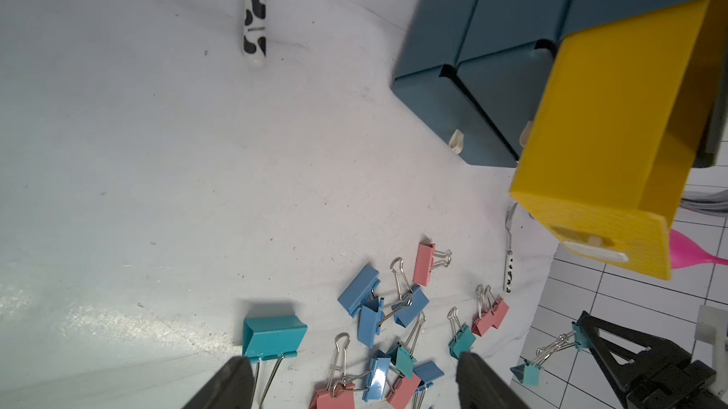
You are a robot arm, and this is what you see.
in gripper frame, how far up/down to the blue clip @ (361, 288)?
12.0cm down.
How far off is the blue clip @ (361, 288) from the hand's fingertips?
20.8cm.
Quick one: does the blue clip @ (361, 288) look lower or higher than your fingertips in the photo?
Higher.
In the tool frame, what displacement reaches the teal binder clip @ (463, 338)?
19.5cm to the right, 30.3cm down, 26.0cm forward.
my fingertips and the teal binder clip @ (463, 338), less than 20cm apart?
Nope.
